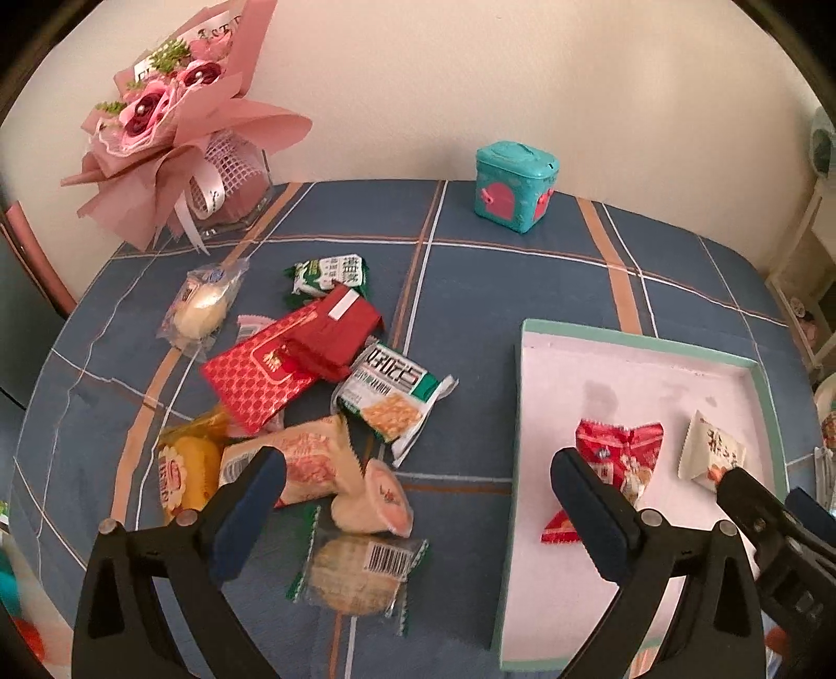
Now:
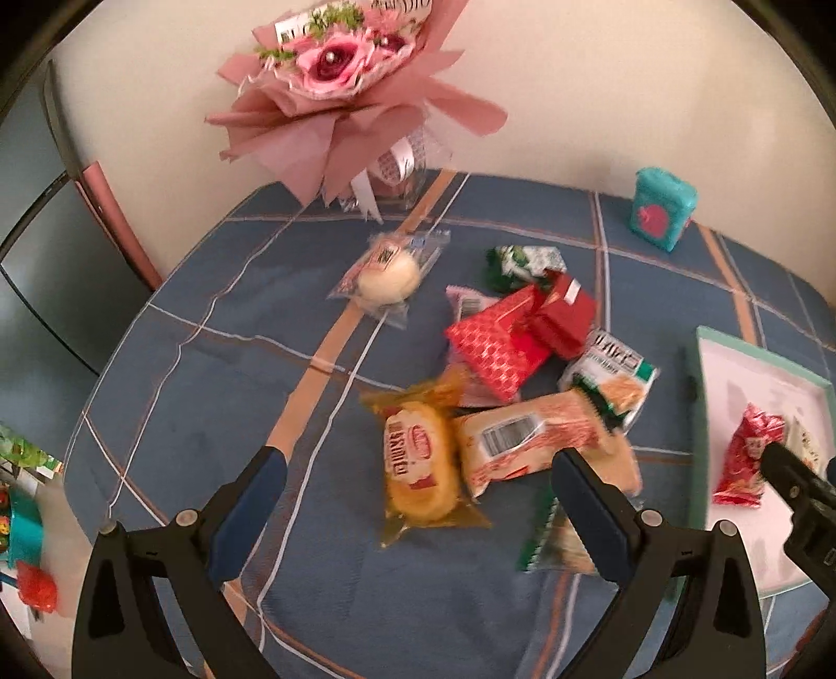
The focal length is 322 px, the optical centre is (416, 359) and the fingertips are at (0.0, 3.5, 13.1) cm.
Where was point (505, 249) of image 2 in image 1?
[300, 266]
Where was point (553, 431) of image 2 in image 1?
[287, 465]
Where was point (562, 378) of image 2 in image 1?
[331, 403]
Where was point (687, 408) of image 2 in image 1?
[511, 423]
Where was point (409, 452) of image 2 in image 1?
[169, 483]
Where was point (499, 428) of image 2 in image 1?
[236, 462]
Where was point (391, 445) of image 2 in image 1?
[160, 477]
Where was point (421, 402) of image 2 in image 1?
[192, 436]
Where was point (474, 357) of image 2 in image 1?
[224, 392]
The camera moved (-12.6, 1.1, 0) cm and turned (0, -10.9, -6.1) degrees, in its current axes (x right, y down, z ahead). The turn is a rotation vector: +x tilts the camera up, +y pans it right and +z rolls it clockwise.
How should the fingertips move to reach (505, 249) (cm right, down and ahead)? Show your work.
Same point in image 1: (300, 266)
Lens distortion: too large to triangulate
Estimated depth ≈ 28.3 cm
Right of the camera ≈ 8.4 cm
Down from the camera ≈ -10.3 cm
From the fingertips = (right, down, depth) - fingertips = (8.4, -10.3, 28.3) - (0.0, 3.5, 13.1) = (8.4, -13.8, 15.2) cm
Between the fingers? no
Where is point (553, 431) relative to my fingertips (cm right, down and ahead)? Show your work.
Same point in image 1: (287, 465)
Lens distortion: too large to triangulate
Estimated depth ≈ 17.0 cm
Right of the camera ≈ 7.9 cm
Down from the camera ≈ 4.1 cm
From the fingertips = (right, down, depth) - fingertips = (7.9, 4.1, 17.0) - (0.0, 3.5, 13.1) = (7.9, 0.6, 3.9) cm
Between the fingers? no
